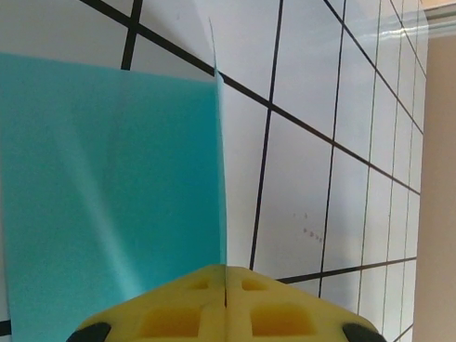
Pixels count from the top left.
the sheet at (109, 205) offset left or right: 38mm to the left
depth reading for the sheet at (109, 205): 125mm
